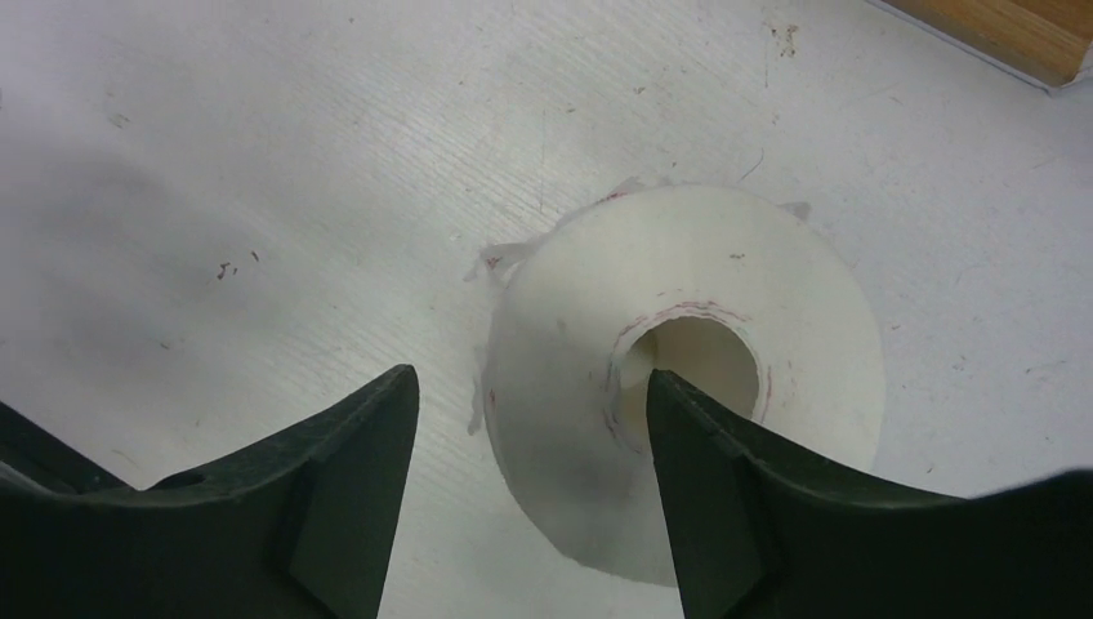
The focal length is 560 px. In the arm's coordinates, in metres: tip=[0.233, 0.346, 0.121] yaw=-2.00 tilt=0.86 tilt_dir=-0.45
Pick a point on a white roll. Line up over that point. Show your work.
White roll: at (681, 280)
Where the gripper would land: (531, 377)
Error right in the image ≈ 0.040 m
Error up in the image ≈ 0.026 m
Image right, in the arm's axes = (cos(yaw), sin(yaw)) = (cos(-2.00), sin(-2.00)) = (-0.416, -0.909)
Image up, in the arm's axes = (-sin(yaw), cos(yaw)) = (0.909, -0.416)
Move = error right × image right + error up × image up = 0.040 × (-0.416, -0.909) + 0.026 × (0.909, -0.416) = (0.007, -0.047) m
Goal = tip + move = (0.233, 0.346) + (0.007, -0.047) = (0.240, 0.299) m
Distance to move = √(0.007² + (-0.047)²) = 0.048 m
Lined up to begin with (within 0.02 m)? 0.048 ≥ 0.02, so no
